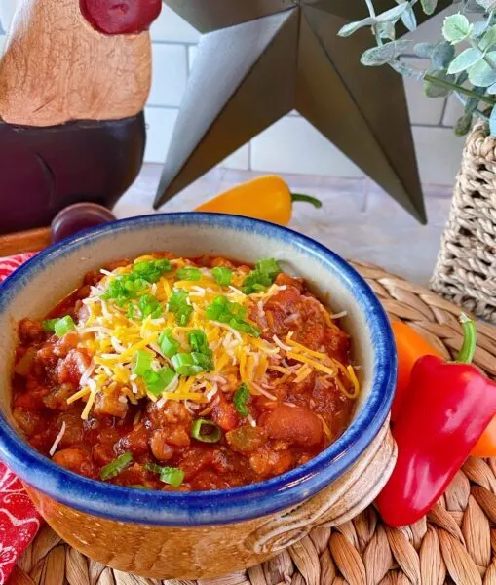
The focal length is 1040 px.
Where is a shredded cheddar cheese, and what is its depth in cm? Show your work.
Position in the image: (222, 343)
Edge pixels: (76, 329), (351, 367)
Apparent span = √((351 - 76)² + (367 - 329)²) = 278 px
True span ≈ 9.7 cm
Depth = focal length · true span / apparent span = 1040 · 9.7 / 278 = 36.3 cm
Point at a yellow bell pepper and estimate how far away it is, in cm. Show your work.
Position in the image: (259, 200)
Edge pixels: (195, 209), (318, 199)
Apparent span = √((318 - 195)² + (209 - 199)²) = 123 px
True span ≈ 6.3 cm
Depth = focal length · true span / apparent span = 1040 · 6.3 / 123 = 53.3 cm
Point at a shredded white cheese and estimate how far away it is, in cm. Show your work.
Position in the image: (57, 440)
Edge pixels: (51, 456), (64, 420)
Apparent span = √((64 - 51)² + (456 - 420)²) = 38 px
True span ≈ 1.3 cm
Depth = focal length · true span / apparent span = 1040 · 1.3 / 38 = 35.6 cm
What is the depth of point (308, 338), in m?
0.382
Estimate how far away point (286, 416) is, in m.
0.349
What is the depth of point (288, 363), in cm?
37.0
